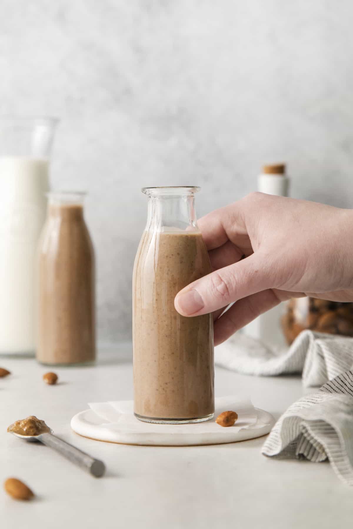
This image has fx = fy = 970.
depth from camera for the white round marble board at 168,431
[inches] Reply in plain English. It's roughly 24.6 in from the lens.
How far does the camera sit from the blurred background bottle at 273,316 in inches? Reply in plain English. The depth is 41.4 in.
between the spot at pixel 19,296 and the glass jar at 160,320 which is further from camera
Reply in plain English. It would be the spot at pixel 19,296.
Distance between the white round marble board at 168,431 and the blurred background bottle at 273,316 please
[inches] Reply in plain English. approx 17.4 in
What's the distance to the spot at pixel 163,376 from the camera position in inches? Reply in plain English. Around 25.2 in.
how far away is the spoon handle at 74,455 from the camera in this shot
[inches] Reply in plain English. It's roughly 22.7 in from the lens.
